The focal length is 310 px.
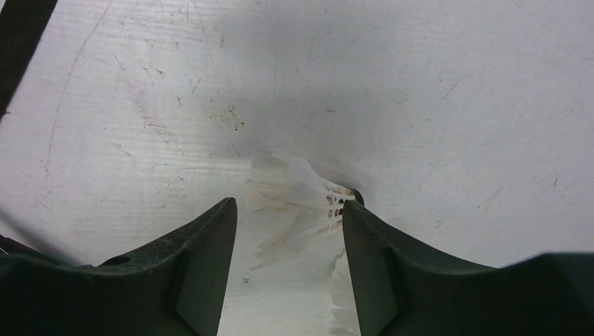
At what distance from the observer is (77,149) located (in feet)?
0.575

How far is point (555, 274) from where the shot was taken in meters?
0.033

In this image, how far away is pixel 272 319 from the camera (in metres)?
0.254

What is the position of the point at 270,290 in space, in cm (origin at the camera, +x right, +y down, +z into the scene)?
(-1.9, 9.7, 24.0)

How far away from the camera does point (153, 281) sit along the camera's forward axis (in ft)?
0.198

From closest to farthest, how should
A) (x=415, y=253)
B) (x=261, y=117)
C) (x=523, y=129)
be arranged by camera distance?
(x=415, y=253) → (x=261, y=117) → (x=523, y=129)

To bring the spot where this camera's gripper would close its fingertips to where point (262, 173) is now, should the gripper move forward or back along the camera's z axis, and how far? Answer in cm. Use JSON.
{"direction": "forward", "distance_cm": 4.9}

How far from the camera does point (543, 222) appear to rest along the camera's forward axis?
0.255 metres

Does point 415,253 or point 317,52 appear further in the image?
point 317,52

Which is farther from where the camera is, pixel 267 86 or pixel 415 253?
pixel 267 86

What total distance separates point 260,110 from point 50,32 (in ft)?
0.366

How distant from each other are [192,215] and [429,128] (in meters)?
0.170

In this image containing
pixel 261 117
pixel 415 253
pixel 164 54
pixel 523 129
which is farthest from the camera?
pixel 523 129

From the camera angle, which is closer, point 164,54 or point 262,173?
point 164,54

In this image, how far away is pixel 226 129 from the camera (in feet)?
0.602

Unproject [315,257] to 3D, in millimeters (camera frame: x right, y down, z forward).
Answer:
(16, 69, 234)

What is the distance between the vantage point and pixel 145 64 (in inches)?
6.39

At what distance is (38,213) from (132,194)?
0.058m

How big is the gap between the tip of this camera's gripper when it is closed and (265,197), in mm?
56

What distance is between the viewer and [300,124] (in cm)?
18.9

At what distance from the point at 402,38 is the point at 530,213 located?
0.616ft

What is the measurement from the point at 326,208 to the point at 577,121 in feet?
0.655

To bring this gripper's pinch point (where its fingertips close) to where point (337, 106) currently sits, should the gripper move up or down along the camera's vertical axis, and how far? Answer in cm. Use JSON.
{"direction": "up", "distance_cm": 5.6}

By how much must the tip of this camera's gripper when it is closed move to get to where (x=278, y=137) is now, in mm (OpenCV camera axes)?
(-7, -37, 41)

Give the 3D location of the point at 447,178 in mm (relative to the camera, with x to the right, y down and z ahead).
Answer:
(112, 8, 222)

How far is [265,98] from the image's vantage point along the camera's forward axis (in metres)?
0.179

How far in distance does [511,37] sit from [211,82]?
185 mm
